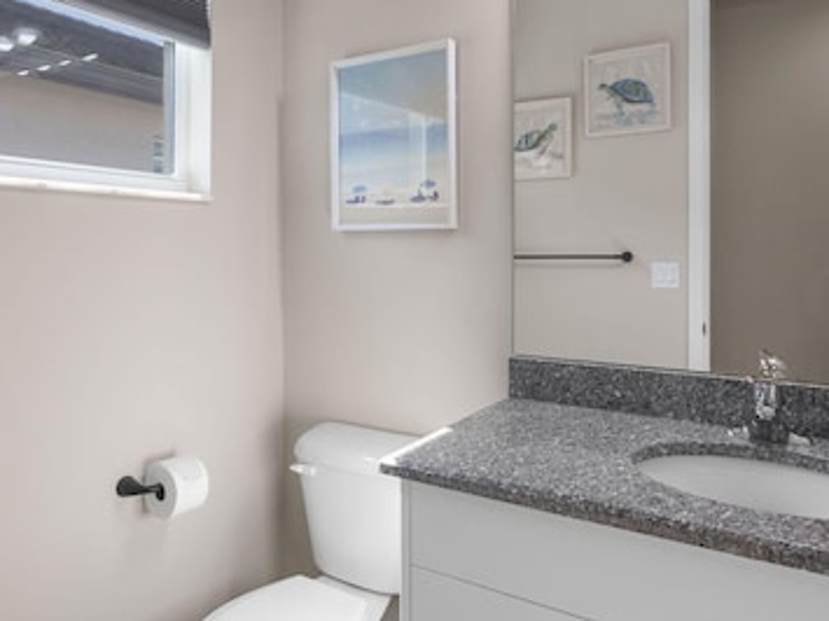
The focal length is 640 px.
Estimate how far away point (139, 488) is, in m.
1.541
